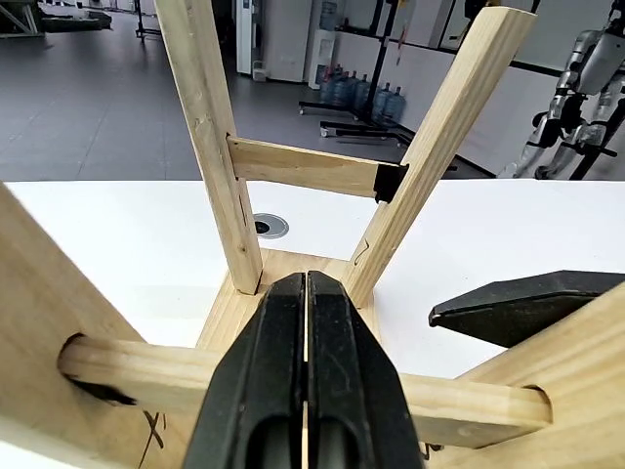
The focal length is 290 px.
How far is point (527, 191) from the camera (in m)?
0.622
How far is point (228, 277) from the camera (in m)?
0.295
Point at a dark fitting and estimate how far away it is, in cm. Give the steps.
Location: (391, 182)
Opposite edges: (386, 202), (392, 165)
Apparent size = sqrt((392 - 386)^2 + (202 - 165)^2) = 37 px
True size: about 2.6 cm
Depth = focal length * true size / apparent size = 290 * 2.6 / 37 = 20.4 cm
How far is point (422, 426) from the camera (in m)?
0.090
